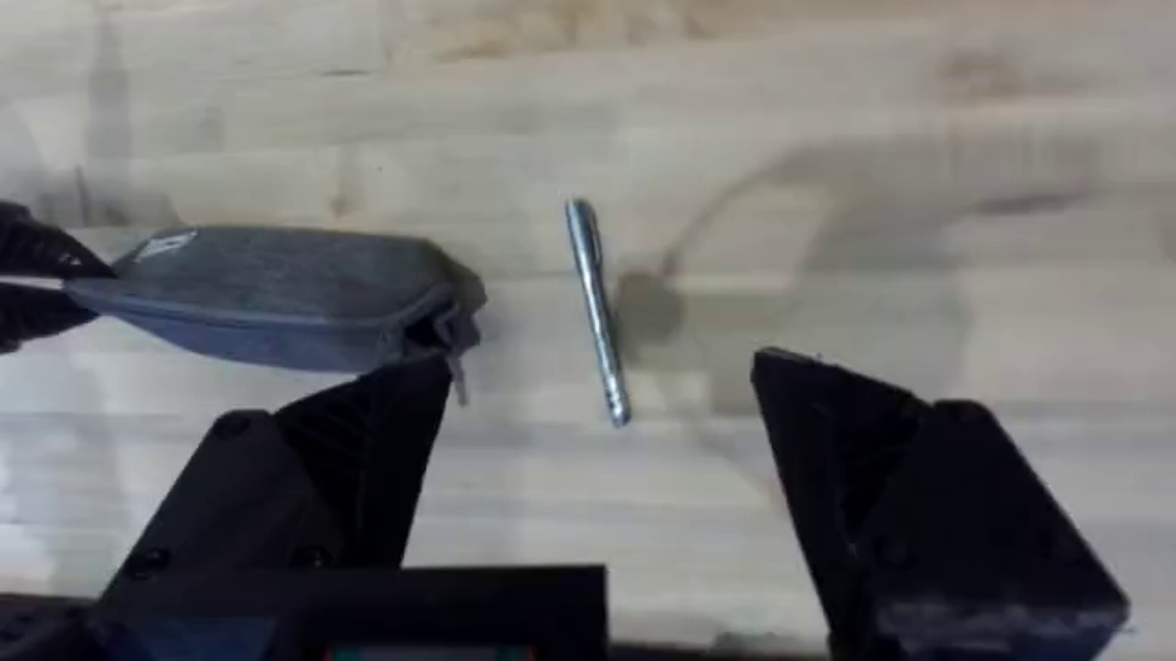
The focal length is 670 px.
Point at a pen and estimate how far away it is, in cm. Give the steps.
Location: (596, 314)
Opposite edges: (577, 199), (622, 425)
Size in the image = sqrt((622 - 577)**2 + (425 - 199)**2) = 230 px
True size ~ 13.9 cm
Depth = focal length * true size / size in the image = 670 * 13.9 / 230 = 40.5 cm
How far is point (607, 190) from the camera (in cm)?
40.3
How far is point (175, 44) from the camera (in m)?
0.45
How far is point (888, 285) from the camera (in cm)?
37.9
